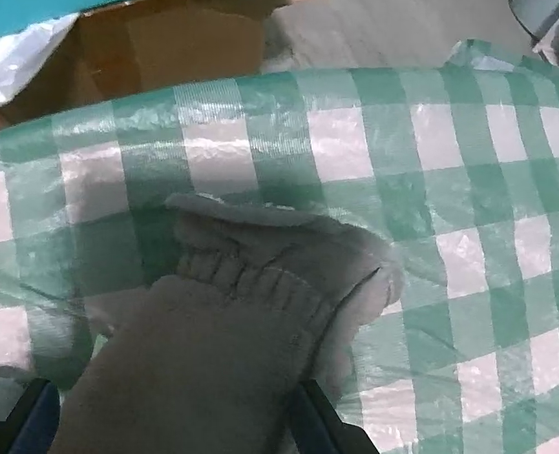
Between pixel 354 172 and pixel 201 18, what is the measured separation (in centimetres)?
26.1

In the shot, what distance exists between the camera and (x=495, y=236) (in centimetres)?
21.1

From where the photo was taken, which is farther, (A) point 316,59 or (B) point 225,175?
(A) point 316,59

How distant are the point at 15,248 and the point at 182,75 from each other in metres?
0.33

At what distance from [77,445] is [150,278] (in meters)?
0.08

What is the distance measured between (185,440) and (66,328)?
86mm

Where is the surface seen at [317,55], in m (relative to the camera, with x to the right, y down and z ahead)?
(0.085, -0.316, 0.695)

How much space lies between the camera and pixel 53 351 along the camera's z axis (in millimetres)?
153

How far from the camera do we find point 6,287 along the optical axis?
154 mm

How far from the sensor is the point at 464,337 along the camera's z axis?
197 millimetres

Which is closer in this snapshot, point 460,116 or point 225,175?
point 225,175

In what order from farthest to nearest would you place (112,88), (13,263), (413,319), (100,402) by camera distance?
(112,88) → (413,319) → (13,263) → (100,402)

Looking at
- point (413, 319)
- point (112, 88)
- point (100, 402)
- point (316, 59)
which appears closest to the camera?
point (100, 402)

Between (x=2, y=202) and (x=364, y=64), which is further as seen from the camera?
(x=364, y=64)

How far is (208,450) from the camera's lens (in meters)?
0.11

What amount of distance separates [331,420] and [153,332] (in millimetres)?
65

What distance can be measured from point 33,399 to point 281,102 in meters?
0.16

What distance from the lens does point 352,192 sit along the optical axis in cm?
19.7

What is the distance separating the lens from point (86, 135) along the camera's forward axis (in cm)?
17.1

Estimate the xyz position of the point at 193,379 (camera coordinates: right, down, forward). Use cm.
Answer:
(-2.6, 4.8, 11.7)

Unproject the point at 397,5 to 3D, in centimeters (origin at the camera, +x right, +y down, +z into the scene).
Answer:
(30.0, -50.9, 79.5)

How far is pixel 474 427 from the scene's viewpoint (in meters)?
0.18

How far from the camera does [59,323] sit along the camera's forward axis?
157mm
